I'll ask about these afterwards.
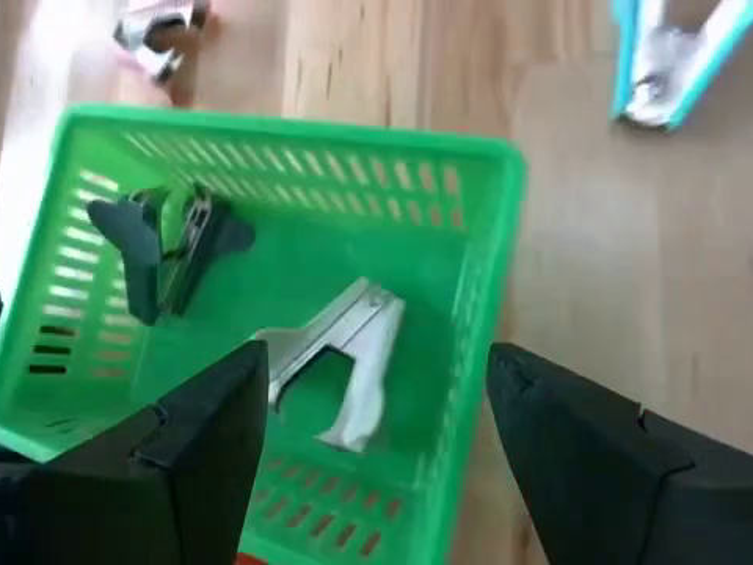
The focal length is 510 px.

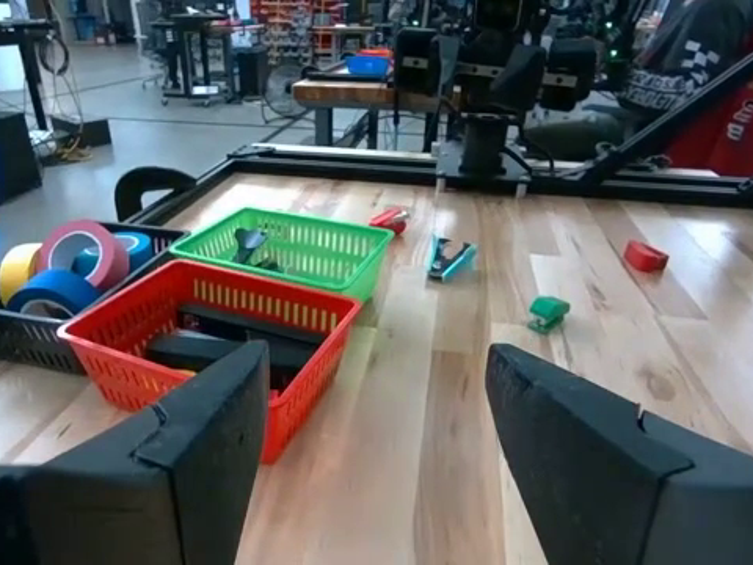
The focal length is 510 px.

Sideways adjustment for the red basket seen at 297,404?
3.2 cm left to line up with the red basket seen at 297,404.
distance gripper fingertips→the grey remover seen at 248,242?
The fingertips are 36.6 cm from the grey remover seen at 248,242.
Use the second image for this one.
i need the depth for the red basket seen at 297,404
The depth is 29.0 cm.
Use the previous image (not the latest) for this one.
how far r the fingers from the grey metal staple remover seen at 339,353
Roughly 6.5 cm.
